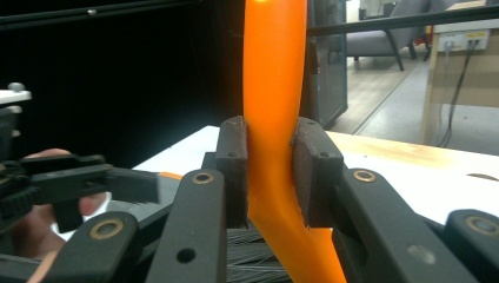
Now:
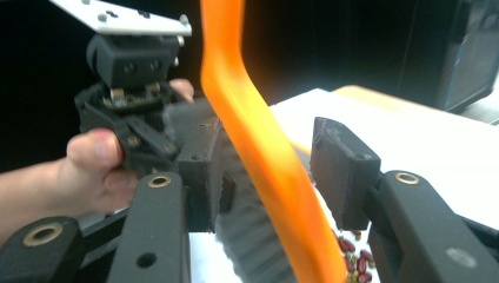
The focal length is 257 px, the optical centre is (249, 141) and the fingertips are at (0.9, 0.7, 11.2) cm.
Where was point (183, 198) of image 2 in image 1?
[12, 242]
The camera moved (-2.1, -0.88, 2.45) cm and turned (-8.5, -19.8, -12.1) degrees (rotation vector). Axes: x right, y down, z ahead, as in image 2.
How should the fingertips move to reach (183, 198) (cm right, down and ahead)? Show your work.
Same point in image 1: (12, 242)
Lens distortion: small
With the camera's turn undone = (12, 242) rotated by (8.5, 19.8, 12.1) degrees = (136, 153)
Shift in x = 136 - 183 = -47 px
Pixels from centre = 136 - 249 = -113 px
Depth = (focal length * move right - pixels from centre * move ahead) / shift = (257 * (-2.1) - (-113) * 2.45) / (-47) = (-539.7 - (-276.85)) / (-47) = -262.85 / (-47) = 5.6 cm
Right of the camera = (x - centre x) * depth / focal length = (183 - 249) * 5.6 / 257 = -1.4 cm
Down from the camera = (y - centre y) * depth / focal length = (198 - 141) * 5.6 / 257 = 1.2 cm
From the fingertips = (right, down, depth) - fingertips = (-1.4, 1.2, 5.6) - (0.9, 0.7, 11.2) = (-2.3, 0.5, -5.6) cm
Between the fingers? no
